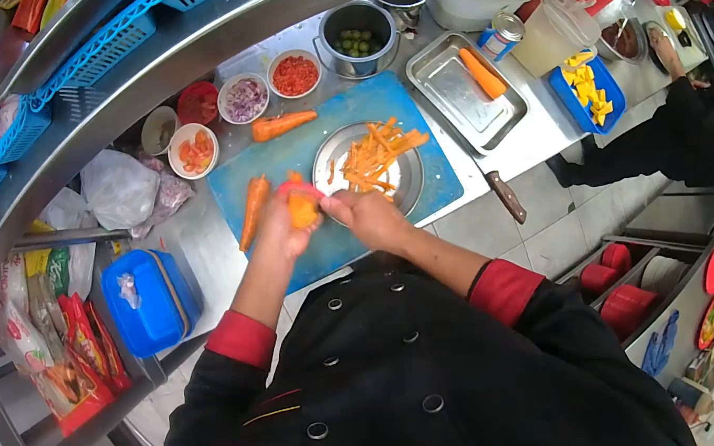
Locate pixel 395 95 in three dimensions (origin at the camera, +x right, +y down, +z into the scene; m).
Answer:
(0.078, -0.255, 0.612)

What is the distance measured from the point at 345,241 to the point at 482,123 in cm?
37.9

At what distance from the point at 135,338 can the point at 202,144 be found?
0.45 meters

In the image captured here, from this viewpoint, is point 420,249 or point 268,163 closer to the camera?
point 420,249

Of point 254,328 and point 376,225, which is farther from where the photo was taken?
point 376,225

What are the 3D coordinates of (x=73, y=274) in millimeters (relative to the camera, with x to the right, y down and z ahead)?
(-576, 109, 463)

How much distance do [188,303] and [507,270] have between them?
59.2cm

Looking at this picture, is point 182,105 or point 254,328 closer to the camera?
point 254,328

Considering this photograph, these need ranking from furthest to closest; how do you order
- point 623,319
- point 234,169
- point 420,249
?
1. point 623,319
2. point 234,169
3. point 420,249

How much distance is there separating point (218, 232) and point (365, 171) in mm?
331

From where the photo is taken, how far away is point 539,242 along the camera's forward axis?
1.51m

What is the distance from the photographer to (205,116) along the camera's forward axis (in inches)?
23.67

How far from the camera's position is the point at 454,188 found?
2.042 ft

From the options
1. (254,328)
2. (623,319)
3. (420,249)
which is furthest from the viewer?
(623,319)

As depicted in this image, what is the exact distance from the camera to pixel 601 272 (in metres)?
1.30

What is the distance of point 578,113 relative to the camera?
1.989ft

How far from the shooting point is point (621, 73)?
0.61 metres

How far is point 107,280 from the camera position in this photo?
0.54 metres

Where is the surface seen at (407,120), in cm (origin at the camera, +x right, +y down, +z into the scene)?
(10.1, -20.3, 61.4)

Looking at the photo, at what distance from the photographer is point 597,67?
1.923 ft

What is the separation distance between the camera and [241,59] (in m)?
0.62

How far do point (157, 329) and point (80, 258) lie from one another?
0.22m

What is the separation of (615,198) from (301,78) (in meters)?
1.90
